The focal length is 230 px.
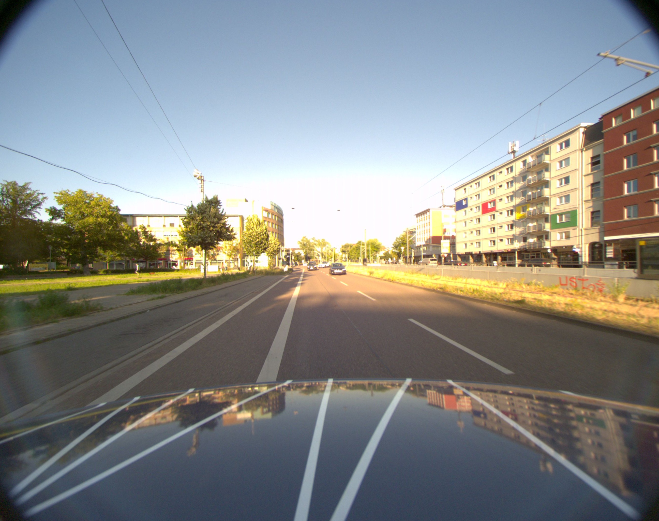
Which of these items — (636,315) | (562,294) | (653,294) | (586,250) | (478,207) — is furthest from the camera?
(478,207)

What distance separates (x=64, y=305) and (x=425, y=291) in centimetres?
1324

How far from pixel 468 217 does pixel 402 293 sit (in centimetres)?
5745

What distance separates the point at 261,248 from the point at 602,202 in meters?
46.2

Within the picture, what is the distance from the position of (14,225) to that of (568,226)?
8332 cm

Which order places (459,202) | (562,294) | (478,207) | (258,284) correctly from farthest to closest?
(459,202) → (478,207) → (258,284) → (562,294)

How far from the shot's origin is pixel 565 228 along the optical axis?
35.8 m

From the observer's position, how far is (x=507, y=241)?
4650 cm

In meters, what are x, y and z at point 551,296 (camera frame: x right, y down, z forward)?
(8.50, 1.27, 8.91)

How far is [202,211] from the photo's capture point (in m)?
15.8

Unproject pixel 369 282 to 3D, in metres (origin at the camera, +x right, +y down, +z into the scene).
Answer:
(2.84, 1.42, 17.13)

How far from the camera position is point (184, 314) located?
7833mm

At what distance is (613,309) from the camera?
21.1 ft

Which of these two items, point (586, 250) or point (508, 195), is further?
point (508, 195)

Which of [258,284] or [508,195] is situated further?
[508,195]

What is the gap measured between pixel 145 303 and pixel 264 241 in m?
21.2

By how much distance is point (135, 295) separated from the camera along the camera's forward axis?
35.9ft

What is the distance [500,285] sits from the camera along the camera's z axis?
12.0m

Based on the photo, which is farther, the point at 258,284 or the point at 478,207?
the point at 478,207

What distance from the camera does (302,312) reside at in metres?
7.85

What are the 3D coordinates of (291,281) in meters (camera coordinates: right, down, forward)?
(-3.43, 1.63, 20.26)

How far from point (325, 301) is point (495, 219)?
2128 inches

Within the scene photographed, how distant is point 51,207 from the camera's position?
3887 centimetres
